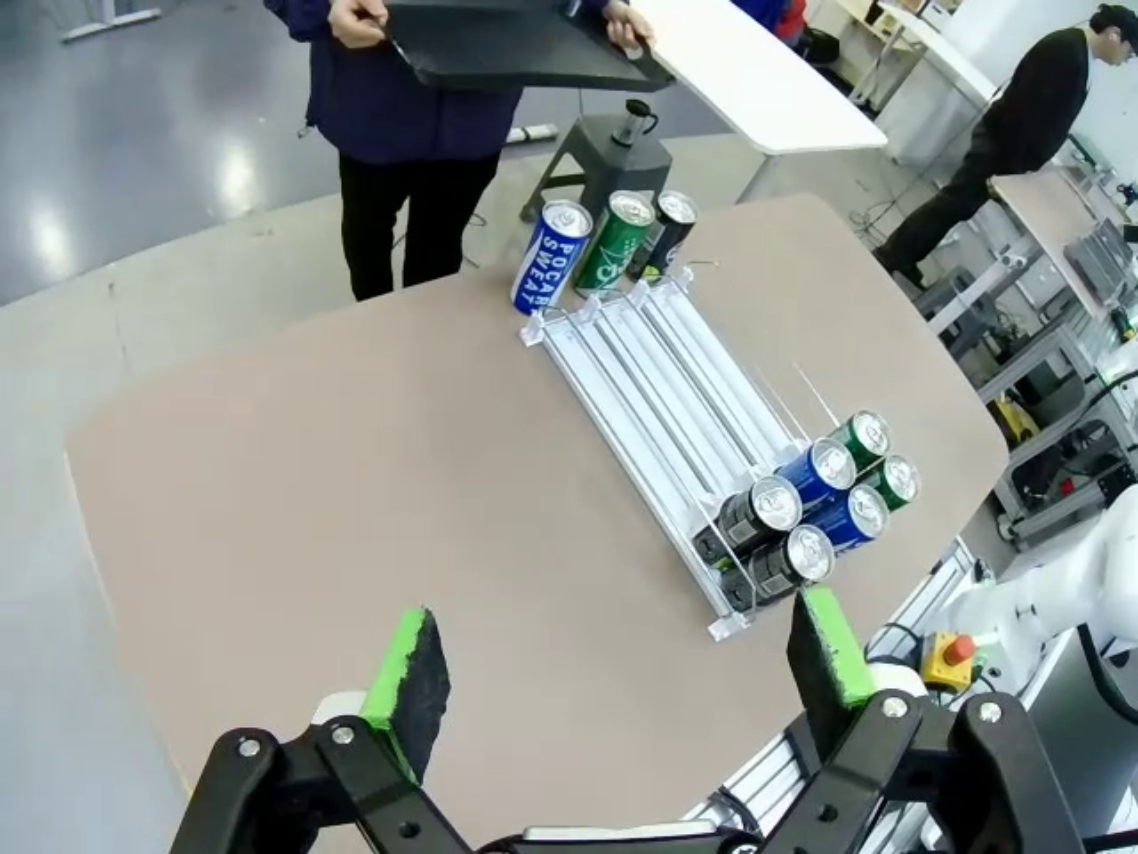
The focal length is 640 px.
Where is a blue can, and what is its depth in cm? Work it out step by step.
Pixel: (562, 230)
Opposite edges: (528, 249), (572, 268)
Apparent span = √((572 − 528)² + (268 − 249)²) = 48 px
Real span ≈ 4.9 cm
Distance from the camera = focal length × real span ÷ apparent span = 640 × 4.9 ÷ 48 = 65.3 cm
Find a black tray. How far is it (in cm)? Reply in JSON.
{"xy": [488, 45], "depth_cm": 70.5}
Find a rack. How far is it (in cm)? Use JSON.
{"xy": [689, 426], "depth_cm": 69.6}
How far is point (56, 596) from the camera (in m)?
1.06
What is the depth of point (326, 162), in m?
1.89
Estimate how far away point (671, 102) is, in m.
2.71
